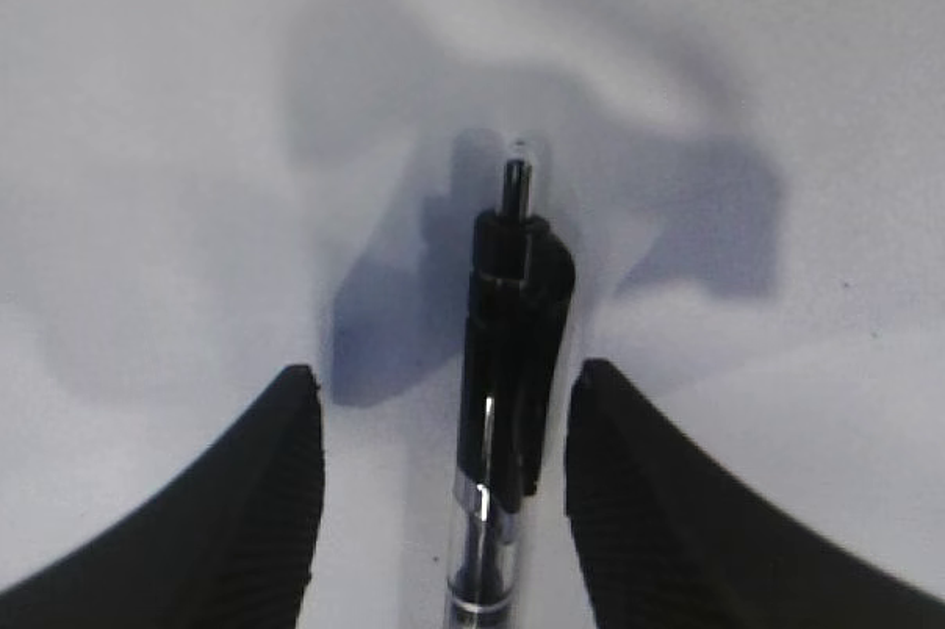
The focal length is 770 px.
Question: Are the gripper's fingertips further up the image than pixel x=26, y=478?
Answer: yes

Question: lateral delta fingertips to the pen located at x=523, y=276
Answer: right 1.3 cm

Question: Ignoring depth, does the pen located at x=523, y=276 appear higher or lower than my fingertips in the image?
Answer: higher

